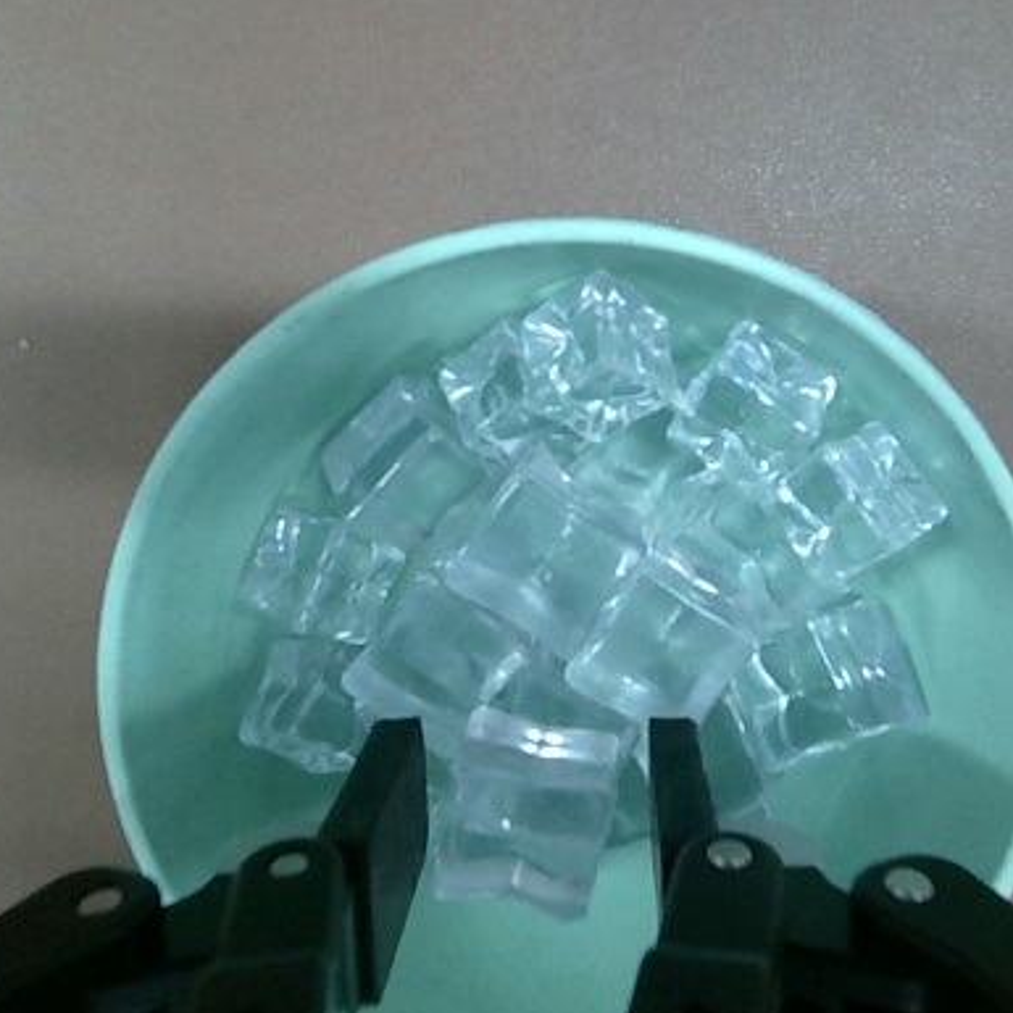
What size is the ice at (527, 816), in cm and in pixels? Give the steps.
Physical span: about 2.6 cm
Edge pixels: (510, 896), (546, 728)
Apparent span = sqrt((546 - 510)^2 + (896 - 728)^2) = 172 px
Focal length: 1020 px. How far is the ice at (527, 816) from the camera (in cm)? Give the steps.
Depth = focal length * physical span / apparent span = 1020 * 2.6 / 172 = 15.4 cm
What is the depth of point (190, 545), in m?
0.156
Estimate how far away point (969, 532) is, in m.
0.145
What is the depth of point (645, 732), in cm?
16.0
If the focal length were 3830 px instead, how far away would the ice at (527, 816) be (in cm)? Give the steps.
Depth = focal length * physical span / apparent span = 3830 * 2.6 / 172 = 57.9 cm
